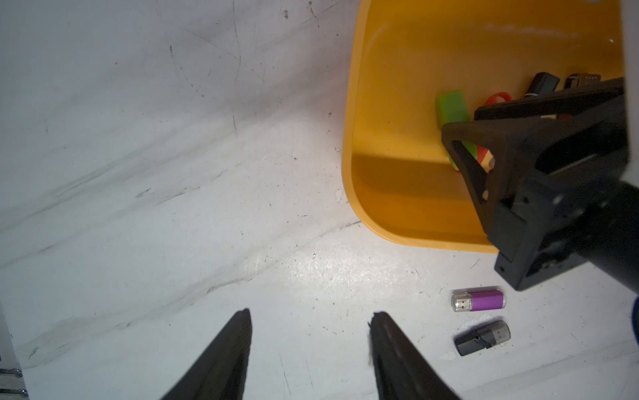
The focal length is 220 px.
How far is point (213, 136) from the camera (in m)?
0.197
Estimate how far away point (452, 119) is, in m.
0.179
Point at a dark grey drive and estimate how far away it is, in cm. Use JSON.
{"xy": [482, 337], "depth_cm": 22.9}
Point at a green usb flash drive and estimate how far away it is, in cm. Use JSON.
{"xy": [451, 106], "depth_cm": 17.7}
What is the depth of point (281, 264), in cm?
22.2
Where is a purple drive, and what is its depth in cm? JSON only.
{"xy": [482, 299], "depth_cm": 22.1}
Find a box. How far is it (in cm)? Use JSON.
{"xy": [349, 155], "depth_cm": 13.4}
